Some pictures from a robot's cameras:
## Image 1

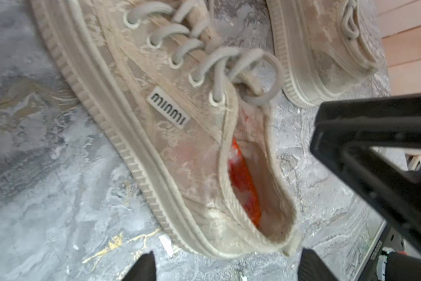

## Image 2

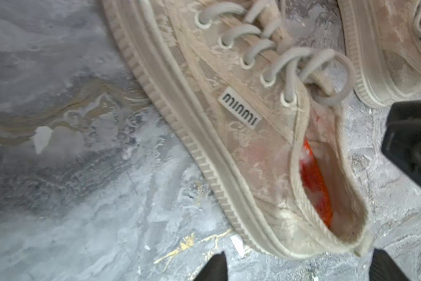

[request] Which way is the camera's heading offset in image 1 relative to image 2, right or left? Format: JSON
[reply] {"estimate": "right"}
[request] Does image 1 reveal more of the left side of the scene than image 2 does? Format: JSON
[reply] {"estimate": "no"}
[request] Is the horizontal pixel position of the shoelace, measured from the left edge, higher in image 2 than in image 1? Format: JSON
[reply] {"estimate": "yes"}
